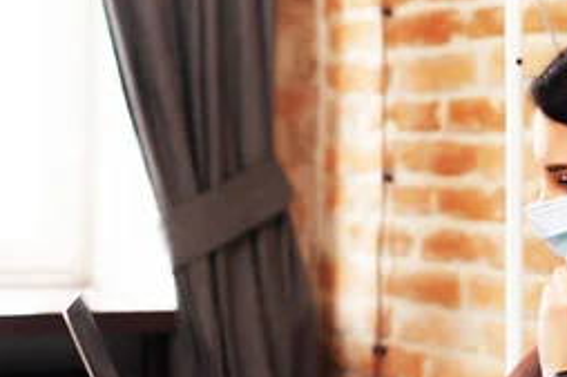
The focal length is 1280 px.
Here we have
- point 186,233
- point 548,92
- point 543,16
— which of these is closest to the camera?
point 548,92

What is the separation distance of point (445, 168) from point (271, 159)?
401 mm

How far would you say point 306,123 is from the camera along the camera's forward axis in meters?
2.94

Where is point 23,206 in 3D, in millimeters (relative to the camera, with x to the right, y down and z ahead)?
(-591, 41, 2898)

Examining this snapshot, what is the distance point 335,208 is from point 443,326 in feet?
1.36

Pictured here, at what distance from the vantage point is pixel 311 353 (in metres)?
2.81

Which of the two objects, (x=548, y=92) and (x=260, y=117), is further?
(x=260, y=117)

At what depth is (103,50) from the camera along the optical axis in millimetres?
2908

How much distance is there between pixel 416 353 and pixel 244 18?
31.4 inches

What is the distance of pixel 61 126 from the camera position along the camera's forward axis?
2.90 m

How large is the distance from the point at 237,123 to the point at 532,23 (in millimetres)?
697

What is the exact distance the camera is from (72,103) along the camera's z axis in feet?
9.53

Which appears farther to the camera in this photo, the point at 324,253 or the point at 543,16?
the point at 324,253

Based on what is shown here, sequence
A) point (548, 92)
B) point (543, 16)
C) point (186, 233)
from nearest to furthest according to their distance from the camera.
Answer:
point (548, 92) < point (543, 16) < point (186, 233)

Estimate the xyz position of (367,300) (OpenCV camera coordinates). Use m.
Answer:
(0.18, 0.24, 2.80)

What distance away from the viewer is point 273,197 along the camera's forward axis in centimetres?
277

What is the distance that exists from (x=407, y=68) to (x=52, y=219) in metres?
0.87

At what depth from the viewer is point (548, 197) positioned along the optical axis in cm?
139

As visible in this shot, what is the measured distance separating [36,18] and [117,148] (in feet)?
1.16

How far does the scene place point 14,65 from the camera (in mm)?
2895

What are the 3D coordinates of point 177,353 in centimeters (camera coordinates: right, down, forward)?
(-22, 34, 265)

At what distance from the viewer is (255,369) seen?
8.90ft

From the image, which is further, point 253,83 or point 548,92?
point 253,83
